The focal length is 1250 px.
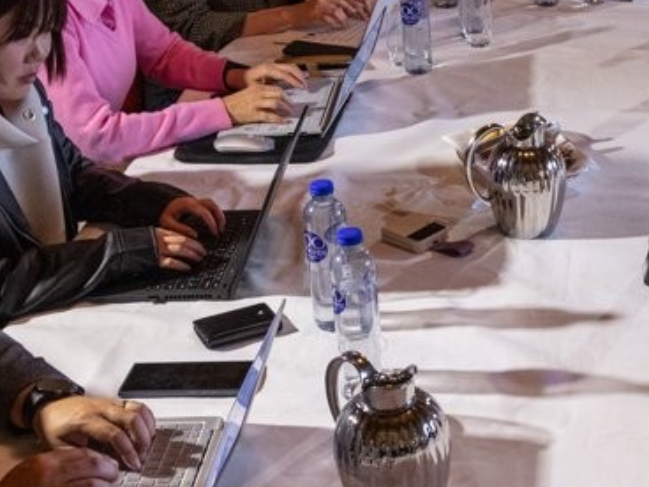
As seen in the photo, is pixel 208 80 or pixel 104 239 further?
pixel 208 80

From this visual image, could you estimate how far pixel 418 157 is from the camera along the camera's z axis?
2.29 metres

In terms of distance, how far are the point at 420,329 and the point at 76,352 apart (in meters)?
0.46

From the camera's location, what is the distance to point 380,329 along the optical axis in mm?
1743

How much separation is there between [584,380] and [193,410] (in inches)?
19.1

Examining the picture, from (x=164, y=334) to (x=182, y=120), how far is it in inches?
30.0

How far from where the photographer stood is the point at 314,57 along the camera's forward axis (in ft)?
9.31

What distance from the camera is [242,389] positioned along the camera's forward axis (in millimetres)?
1531

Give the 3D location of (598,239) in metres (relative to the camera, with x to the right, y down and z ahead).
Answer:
(0.43, -0.01, 1.91)

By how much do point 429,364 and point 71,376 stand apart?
46 centimetres

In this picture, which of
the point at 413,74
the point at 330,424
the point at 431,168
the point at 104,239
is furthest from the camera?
the point at 413,74

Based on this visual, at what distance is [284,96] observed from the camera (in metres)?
2.52

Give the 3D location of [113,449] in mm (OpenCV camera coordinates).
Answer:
(-233, 231, 1484)

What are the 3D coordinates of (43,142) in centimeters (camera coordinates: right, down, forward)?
(-44, -16, 205)

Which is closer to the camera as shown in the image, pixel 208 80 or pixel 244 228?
pixel 244 228

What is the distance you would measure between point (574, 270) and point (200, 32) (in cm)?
160

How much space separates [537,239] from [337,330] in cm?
40

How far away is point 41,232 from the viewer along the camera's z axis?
82.4 inches

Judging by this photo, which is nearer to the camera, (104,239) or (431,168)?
(104,239)

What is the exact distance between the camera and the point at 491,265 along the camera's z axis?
1.88 metres

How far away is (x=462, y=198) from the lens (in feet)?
6.91

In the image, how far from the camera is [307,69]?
2775 mm

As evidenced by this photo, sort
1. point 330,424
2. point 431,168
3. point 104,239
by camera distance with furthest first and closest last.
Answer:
1. point 431,168
2. point 104,239
3. point 330,424
